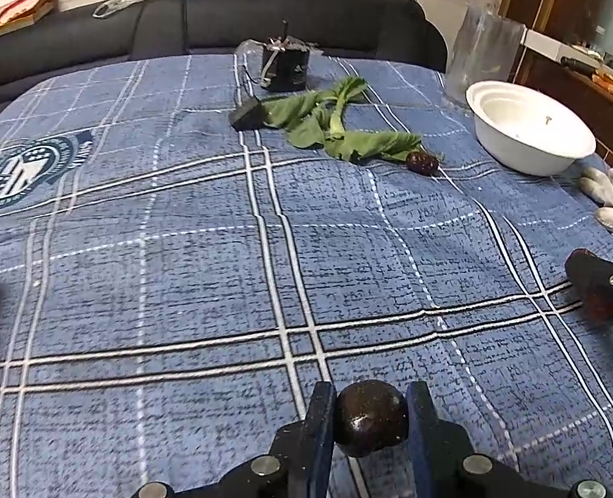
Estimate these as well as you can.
The spot at pixel x=105, y=262 sits 20.0 centimetres from the camera.
The spot at pixel x=441, y=99 sits 45.9 centimetres from the camera.
The spot at pixel x=318, y=359 sits 16.6 centimetres from the camera.
The spot at pixel x=420, y=96 sits 45.6 centimetres from the camera.
The spot at pixel x=366, y=55 sits 113.6 centimetres from the camera.
The spot at pixel x=91, y=252 sits 20.3 centimetres from the camera.
